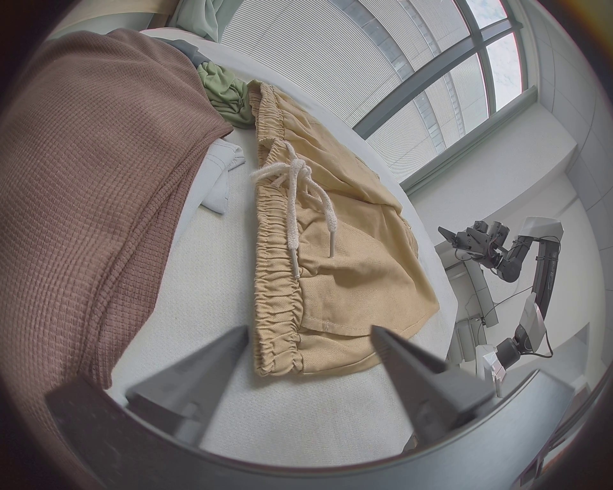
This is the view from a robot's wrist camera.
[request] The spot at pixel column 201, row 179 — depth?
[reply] 9.9 centimetres
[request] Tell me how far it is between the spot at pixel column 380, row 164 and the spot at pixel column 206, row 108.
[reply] 106.1 centimetres
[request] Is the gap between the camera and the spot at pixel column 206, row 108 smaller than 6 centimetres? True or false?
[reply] false
